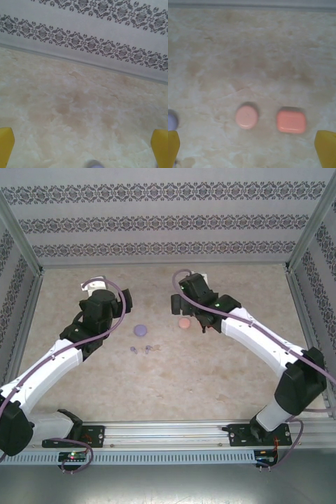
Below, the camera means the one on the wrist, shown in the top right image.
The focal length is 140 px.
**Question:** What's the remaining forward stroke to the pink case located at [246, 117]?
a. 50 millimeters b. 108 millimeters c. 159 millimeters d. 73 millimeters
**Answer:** c.

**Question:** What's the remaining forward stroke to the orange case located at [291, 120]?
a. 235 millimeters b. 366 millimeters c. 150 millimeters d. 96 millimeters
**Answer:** c.

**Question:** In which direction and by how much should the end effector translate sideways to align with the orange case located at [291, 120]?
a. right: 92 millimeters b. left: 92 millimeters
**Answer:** a.

